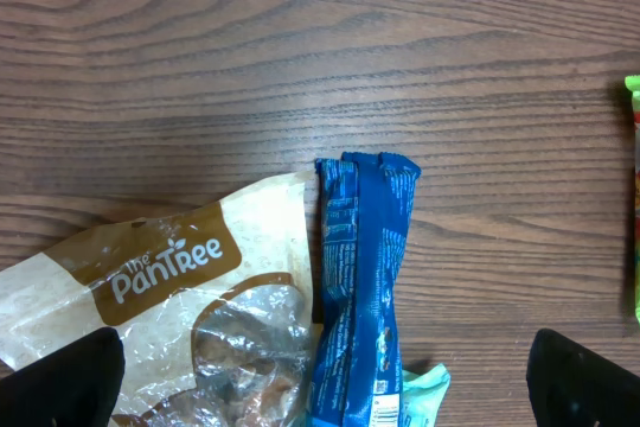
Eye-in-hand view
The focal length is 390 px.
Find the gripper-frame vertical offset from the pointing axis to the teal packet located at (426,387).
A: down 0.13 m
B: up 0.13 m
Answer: A
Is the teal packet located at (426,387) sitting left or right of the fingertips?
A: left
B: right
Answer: B
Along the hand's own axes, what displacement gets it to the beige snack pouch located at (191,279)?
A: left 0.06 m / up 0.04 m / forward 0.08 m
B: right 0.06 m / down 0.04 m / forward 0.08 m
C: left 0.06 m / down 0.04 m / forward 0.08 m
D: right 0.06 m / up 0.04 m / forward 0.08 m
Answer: C
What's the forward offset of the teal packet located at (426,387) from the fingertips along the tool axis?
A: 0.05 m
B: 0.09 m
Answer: B
